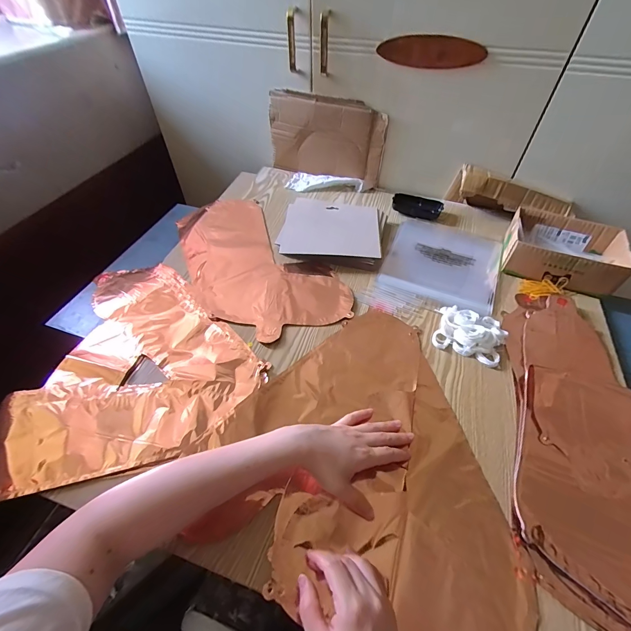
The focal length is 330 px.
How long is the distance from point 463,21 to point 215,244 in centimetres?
63.6

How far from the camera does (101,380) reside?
47.3cm

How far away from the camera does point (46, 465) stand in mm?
409

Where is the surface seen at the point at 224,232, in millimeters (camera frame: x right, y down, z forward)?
(-205, -186, 734)

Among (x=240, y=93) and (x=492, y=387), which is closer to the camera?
(x=492, y=387)

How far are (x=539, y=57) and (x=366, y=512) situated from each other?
31.59 inches

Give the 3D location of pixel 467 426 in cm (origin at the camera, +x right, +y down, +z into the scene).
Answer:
(20.4, 14.9, 43.9)

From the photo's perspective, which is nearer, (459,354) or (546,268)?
(459,354)

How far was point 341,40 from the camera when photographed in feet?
2.130

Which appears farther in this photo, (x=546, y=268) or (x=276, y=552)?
(x=546, y=268)

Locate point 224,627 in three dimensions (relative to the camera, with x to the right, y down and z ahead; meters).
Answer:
(-0.116, 0.400, 0.418)

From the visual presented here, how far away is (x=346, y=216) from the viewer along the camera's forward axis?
2.281ft

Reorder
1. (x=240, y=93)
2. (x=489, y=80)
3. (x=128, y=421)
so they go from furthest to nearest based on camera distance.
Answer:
(x=240, y=93), (x=489, y=80), (x=128, y=421)

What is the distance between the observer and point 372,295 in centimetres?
59.3

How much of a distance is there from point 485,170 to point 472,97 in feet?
0.484

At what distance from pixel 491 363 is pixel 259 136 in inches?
48.82

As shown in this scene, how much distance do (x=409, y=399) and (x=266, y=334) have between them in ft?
0.790

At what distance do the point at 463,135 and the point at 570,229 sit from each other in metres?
0.295

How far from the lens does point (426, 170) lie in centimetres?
77.6

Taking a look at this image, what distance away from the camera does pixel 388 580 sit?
0.334 metres

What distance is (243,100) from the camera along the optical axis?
122.0 centimetres

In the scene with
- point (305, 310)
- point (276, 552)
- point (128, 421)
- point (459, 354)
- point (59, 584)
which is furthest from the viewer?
point (305, 310)

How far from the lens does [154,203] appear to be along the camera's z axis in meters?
1.015
